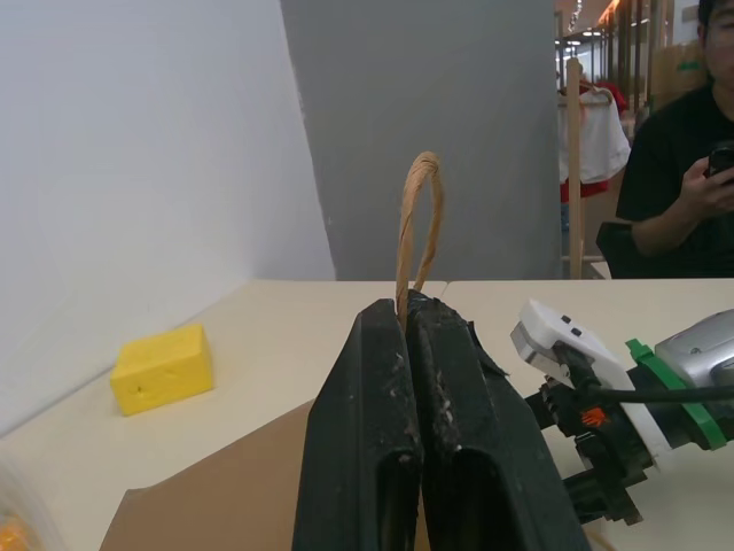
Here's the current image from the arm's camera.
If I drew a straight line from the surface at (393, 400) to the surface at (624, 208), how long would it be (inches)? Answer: about 43.5 inches
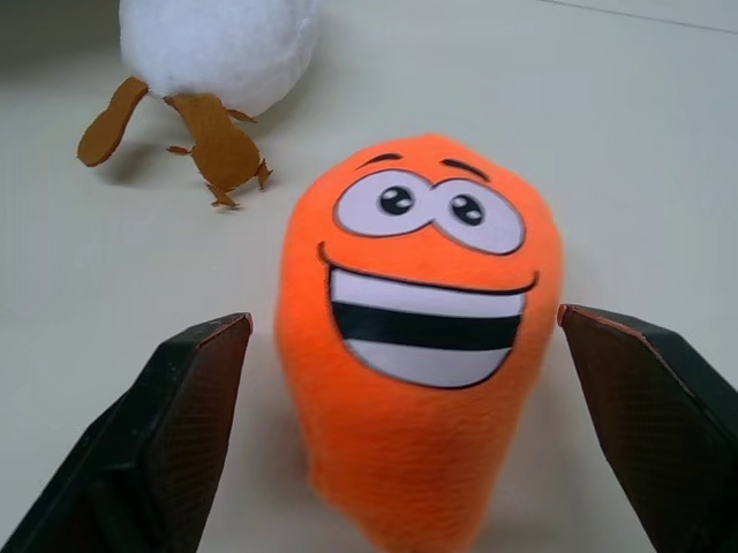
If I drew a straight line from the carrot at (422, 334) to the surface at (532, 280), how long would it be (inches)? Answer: about 1.2 inches
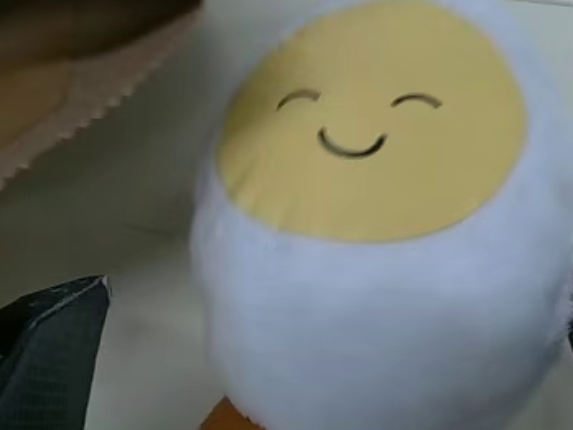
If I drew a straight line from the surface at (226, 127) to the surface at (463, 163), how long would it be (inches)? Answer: about 1.6 inches
